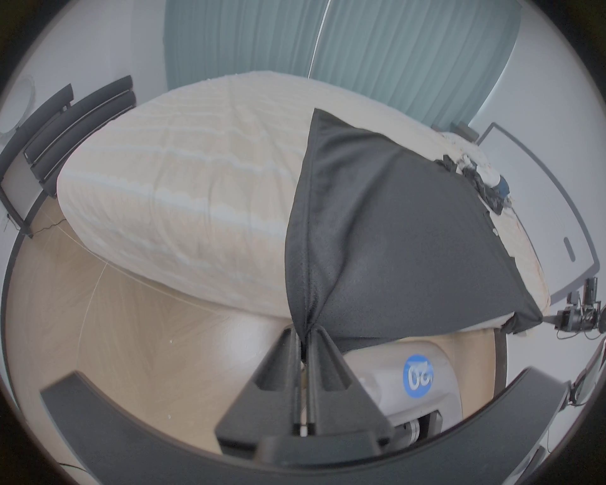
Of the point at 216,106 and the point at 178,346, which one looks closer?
the point at 216,106

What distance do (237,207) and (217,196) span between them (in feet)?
0.086

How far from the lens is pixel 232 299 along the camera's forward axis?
24.5cm

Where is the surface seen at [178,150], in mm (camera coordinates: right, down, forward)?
(-177, -132, 181)

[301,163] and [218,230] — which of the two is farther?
[301,163]

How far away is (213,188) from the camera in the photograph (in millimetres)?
159

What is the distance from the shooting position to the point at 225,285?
0.204 metres

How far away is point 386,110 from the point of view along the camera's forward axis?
0.743 metres

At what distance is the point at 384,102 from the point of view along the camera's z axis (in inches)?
45.16

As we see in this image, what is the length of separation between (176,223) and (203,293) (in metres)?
0.155

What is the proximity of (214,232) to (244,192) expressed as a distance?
2.06 inches

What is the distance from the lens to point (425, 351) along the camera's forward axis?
276mm

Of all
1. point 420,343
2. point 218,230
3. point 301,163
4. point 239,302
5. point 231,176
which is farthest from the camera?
point 420,343

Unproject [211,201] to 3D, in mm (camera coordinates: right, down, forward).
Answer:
(-93, -42, 153)

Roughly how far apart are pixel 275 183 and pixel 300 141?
130 mm

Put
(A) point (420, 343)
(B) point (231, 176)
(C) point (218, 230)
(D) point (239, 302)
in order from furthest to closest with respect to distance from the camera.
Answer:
(A) point (420, 343) → (D) point (239, 302) → (B) point (231, 176) → (C) point (218, 230)

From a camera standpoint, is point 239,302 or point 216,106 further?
point 216,106

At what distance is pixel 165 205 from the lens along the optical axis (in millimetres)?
144

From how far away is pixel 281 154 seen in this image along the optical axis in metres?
0.213

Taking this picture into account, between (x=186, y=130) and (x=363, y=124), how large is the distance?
448 mm

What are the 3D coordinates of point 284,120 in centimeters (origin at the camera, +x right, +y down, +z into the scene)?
(-3.7, -25.6, 29.3)

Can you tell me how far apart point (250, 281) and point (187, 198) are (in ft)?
0.381

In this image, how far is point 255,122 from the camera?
0.840 ft
